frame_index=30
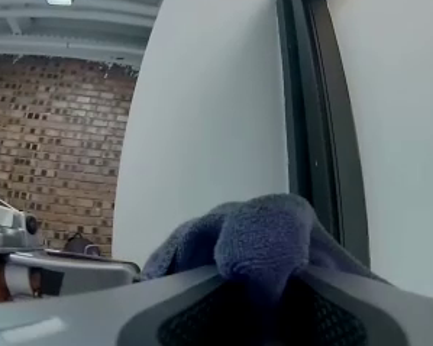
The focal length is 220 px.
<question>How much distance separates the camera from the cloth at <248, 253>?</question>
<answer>8.9cm</answer>
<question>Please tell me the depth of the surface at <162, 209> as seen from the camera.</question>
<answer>31.7cm</answer>
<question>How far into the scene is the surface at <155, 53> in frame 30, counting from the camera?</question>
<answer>36.1cm</answer>
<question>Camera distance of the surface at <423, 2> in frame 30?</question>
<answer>17.1cm</answer>
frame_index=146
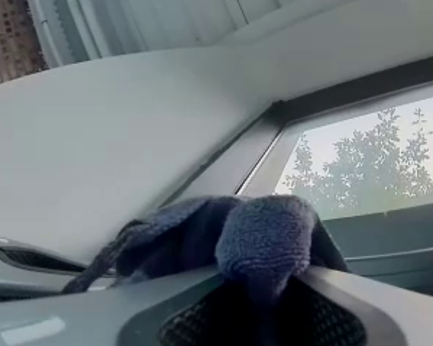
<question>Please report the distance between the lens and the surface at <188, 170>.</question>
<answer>46.9cm</answer>
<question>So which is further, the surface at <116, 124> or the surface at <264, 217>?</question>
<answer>The surface at <116, 124></answer>
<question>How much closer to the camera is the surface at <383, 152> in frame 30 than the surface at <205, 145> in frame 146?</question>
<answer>25.8cm</answer>
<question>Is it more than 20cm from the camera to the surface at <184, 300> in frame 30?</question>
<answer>No</answer>
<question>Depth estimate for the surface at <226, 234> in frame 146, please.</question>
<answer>9.4cm</answer>
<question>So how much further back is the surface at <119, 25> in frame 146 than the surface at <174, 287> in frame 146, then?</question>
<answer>134.4cm</answer>
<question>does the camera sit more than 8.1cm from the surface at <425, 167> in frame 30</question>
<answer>Yes</answer>
